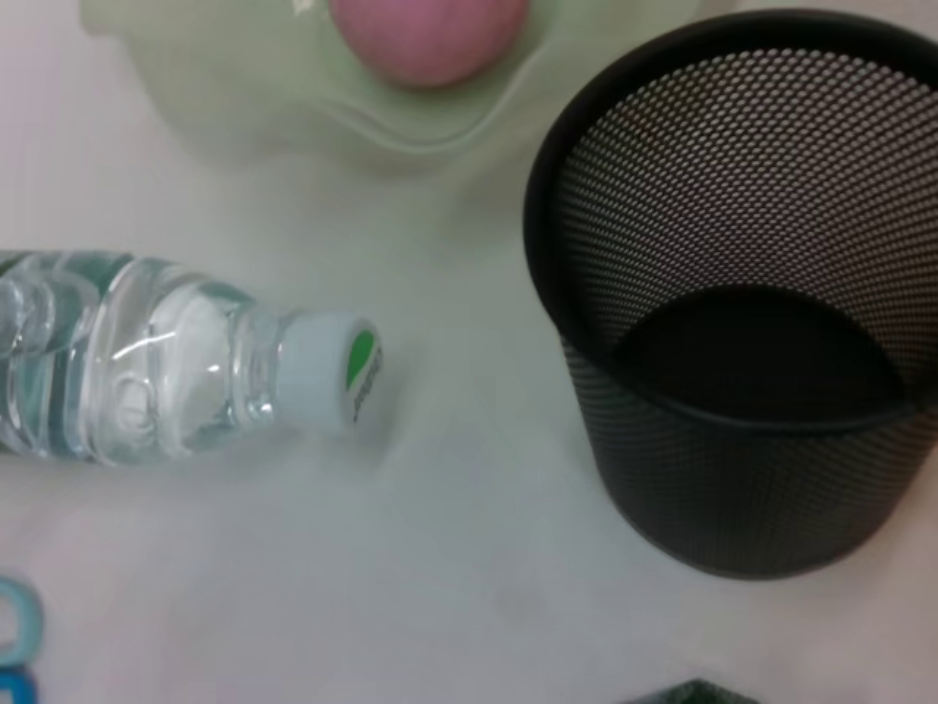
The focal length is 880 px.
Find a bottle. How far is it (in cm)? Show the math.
Pixel: (161, 383)
Opposite edges: (190, 272), (190, 453)
Size in pixels = 453 − 272 = 181 px
Physical size ≈ 5.0 cm
Depth = focal length × physical size / size in pixels = 880 × 5.0 / 181 = 24.3 cm
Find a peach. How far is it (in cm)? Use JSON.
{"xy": [425, 38], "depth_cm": 27.0}
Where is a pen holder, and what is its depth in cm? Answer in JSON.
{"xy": [740, 292], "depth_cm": 24.9}
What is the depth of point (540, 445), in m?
0.25
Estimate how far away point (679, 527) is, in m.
0.20
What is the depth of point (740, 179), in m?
0.21
